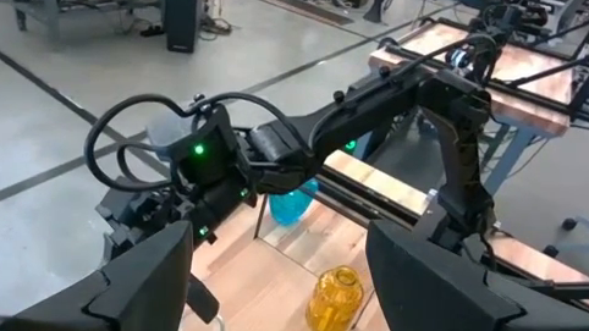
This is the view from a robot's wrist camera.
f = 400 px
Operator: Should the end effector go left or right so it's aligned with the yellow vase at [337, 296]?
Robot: right
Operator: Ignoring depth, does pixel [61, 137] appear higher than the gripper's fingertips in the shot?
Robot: yes
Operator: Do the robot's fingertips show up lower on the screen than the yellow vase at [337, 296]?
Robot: no
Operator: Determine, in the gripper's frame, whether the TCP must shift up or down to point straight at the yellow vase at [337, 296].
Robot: down
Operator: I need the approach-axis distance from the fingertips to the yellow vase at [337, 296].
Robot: 0.315 meters
